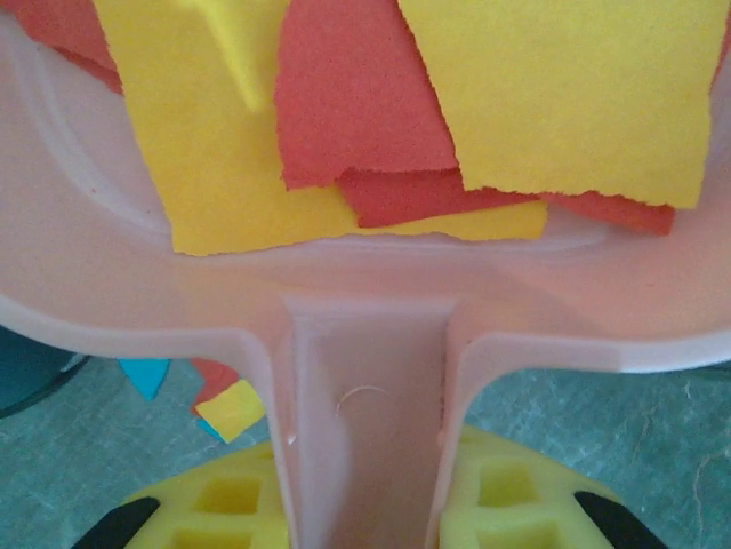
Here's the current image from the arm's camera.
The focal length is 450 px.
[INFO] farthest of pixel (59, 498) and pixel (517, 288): pixel (59, 498)
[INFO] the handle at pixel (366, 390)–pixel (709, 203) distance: 0.062 metres
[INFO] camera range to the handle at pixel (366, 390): 0.062 metres
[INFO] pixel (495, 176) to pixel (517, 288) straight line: 0.019 metres
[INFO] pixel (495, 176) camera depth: 0.074 metres
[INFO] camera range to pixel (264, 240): 0.081 metres
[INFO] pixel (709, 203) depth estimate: 0.071 metres
